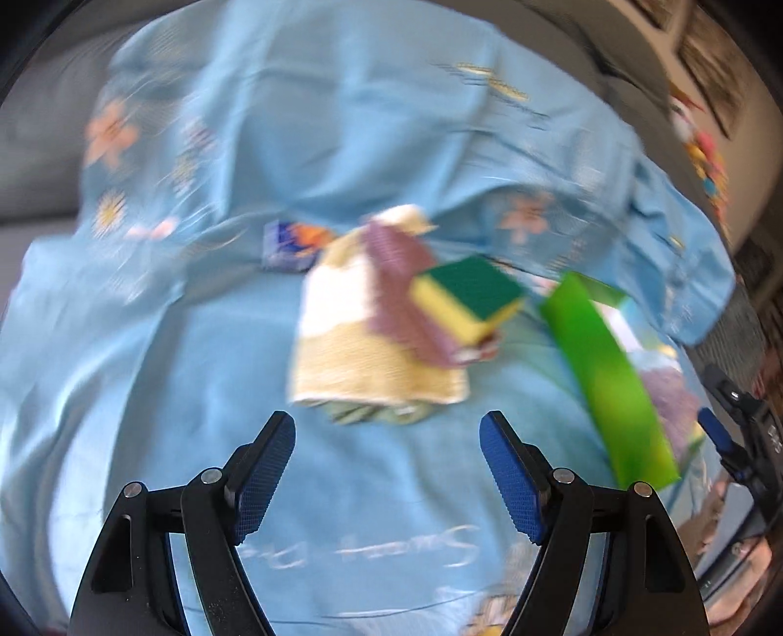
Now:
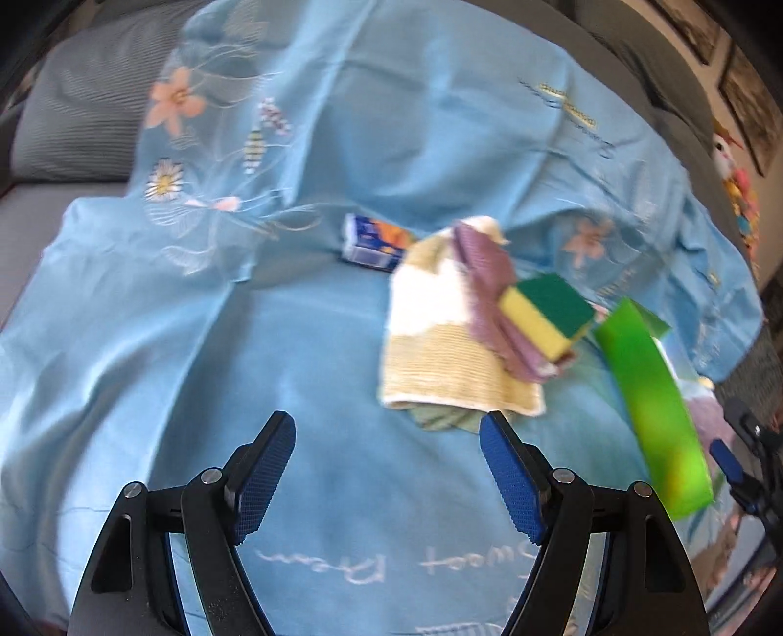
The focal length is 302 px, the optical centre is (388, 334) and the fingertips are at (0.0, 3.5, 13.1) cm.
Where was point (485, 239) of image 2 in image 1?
[397, 230]
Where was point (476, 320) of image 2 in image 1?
[380, 313]
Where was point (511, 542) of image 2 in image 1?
[434, 530]
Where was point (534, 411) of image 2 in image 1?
[454, 398]
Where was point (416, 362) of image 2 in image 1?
[319, 361]
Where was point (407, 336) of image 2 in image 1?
[314, 337]
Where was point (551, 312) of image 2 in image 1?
[468, 296]
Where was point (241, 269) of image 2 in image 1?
[171, 291]
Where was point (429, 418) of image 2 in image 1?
[338, 413]
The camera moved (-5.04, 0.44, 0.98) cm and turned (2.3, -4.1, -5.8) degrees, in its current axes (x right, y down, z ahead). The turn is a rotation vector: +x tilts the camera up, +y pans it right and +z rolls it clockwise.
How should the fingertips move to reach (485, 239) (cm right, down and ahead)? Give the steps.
Same point in image 1: (397, 230)
Lens distortion: too large to triangulate
Depth by eye ≈ 23.8 cm
Right of the camera ≈ 8.2 cm
Down from the camera ≈ -8.0 cm
From the fingertips = (right, down, depth) - fingertips = (8.2, -8.0, 23.8) - (0.0, 3.5, 13.1) = (8.2, -11.5, 10.7) cm
Between the fingers? no
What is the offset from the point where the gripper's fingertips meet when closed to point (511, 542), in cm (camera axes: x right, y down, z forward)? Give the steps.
Same point in image 1: (434, 530)
Lens distortion: too large to triangulate
Depth by eye ≈ 15.0 cm
Right of the camera ≈ 8.0 cm
Down from the camera ≈ 13.5 cm
From the fingertips = (right, down, depth) - fingertips = (8.0, 13.5, 15.0) - (0.0, 3.5, 13.1) = (8.0, 10.0, 1.9) cm
Between the fingers? no
